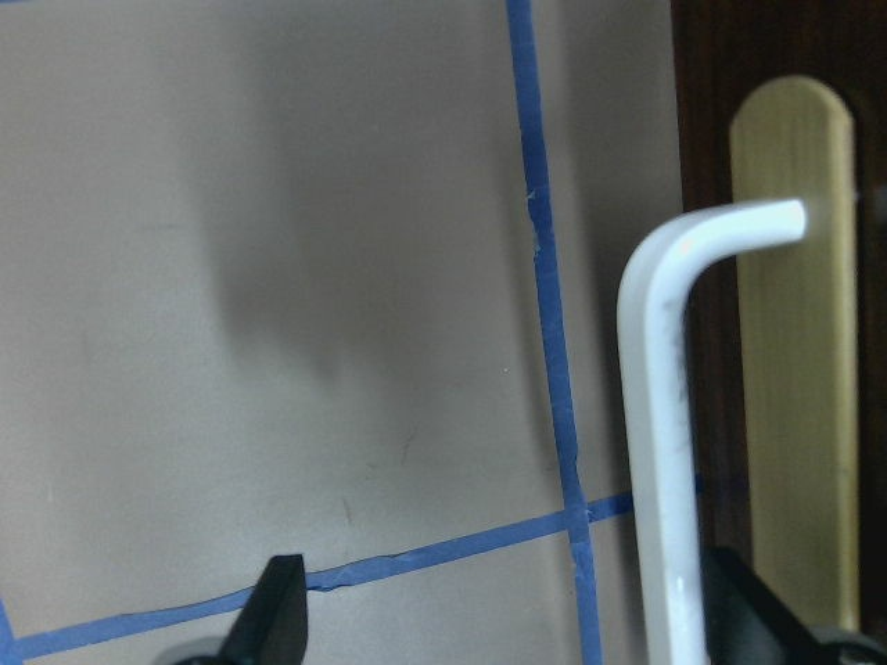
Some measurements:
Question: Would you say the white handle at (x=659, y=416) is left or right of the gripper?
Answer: right

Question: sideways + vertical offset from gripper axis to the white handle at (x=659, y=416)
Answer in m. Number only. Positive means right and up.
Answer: 0.040, 0.037

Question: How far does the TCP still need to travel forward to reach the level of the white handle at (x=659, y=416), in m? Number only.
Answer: 0.005

